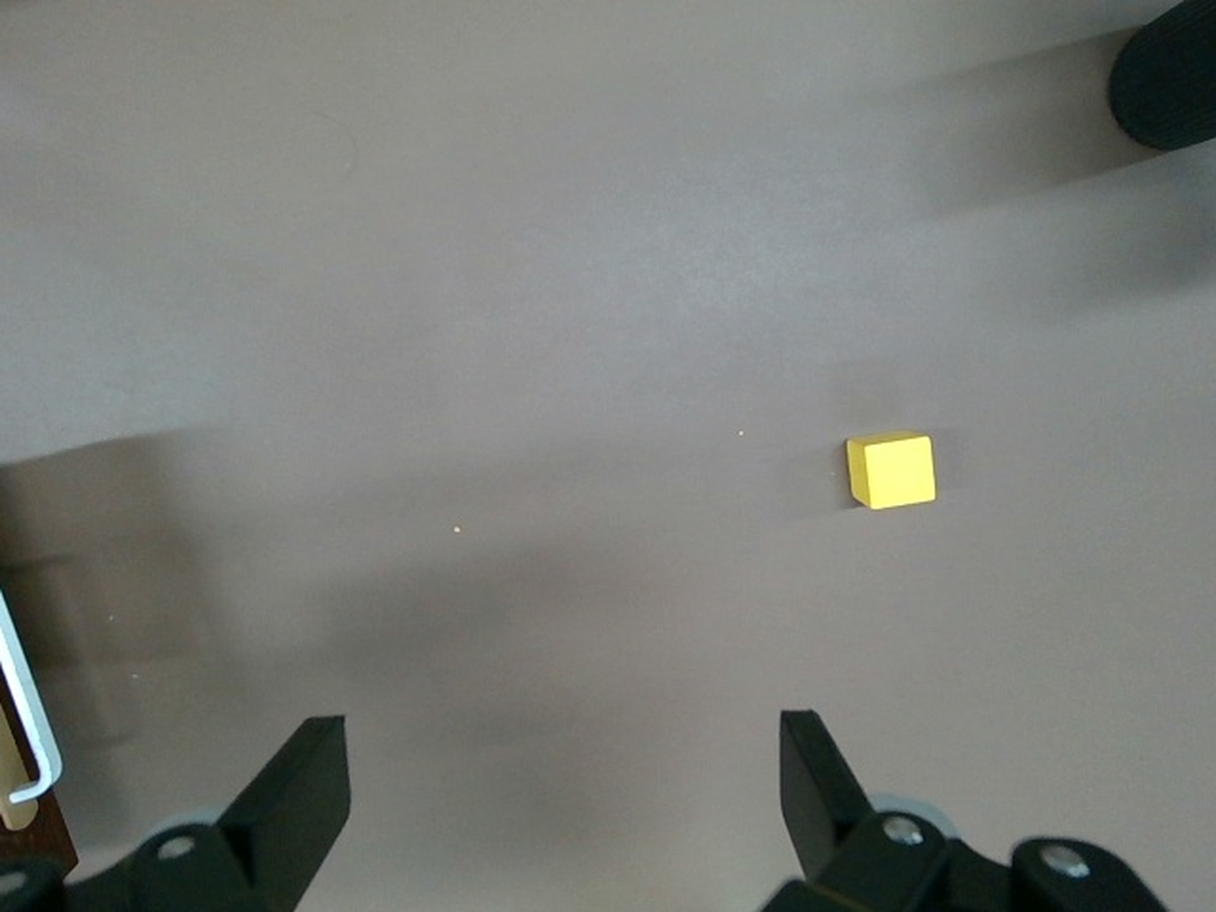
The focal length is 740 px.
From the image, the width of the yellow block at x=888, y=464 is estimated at 2.4in.
